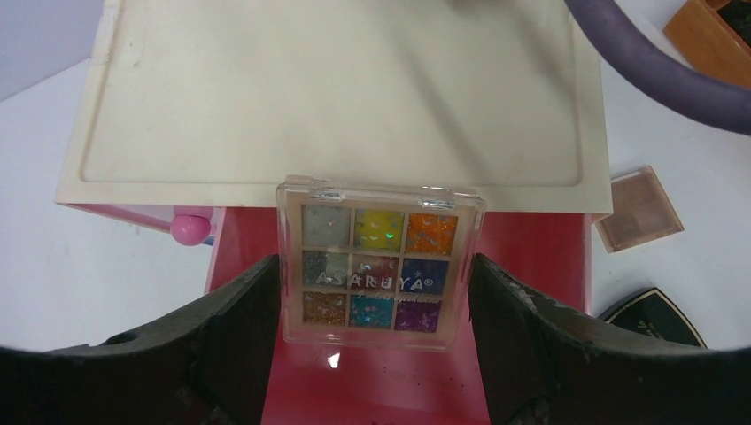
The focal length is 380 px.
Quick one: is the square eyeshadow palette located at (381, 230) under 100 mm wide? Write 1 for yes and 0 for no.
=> 1
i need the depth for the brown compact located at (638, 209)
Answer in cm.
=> 36.0 cm
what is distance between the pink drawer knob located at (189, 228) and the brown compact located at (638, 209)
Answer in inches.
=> 14.9 in
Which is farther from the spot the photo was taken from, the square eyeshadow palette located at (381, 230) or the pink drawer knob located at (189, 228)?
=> The pink drawer knob
